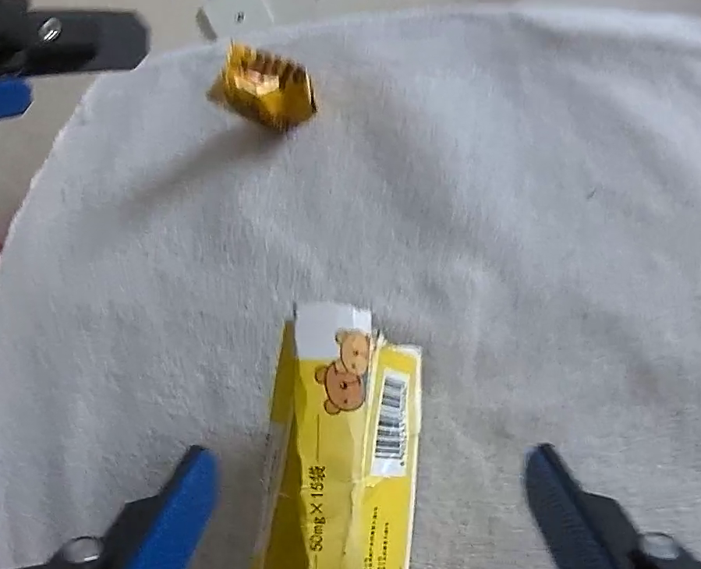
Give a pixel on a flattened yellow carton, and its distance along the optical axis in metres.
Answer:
(342, 506), 0.116 metres

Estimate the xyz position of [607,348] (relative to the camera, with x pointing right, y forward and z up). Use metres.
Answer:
(0.099, 0.166, -0.023)

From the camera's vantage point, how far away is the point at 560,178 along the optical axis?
204 millimetres

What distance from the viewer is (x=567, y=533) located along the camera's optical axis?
0.079 meters

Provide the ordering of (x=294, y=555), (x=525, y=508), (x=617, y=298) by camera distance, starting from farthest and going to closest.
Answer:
1. (x=617, y=298)
2. (x=525, y=508)
3. (x=294, y=555)

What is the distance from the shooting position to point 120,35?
0.111 metres

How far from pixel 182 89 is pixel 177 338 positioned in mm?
196

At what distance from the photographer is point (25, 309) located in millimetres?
266

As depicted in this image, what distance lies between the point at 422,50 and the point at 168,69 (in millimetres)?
200

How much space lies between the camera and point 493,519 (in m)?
0.152

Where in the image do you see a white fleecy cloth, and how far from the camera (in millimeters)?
(570,272), 184 millimeters

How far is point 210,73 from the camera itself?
1.025ft

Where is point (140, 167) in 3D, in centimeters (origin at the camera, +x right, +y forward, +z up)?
(-13.7, 28.8, 7.9)

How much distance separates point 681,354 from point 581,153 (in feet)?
0.346

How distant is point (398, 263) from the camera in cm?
20.7

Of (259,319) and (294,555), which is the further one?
(259,319)

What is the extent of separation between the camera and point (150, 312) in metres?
0.233

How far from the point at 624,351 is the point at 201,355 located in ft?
0.600

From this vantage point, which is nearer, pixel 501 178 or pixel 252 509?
pixel 252 509
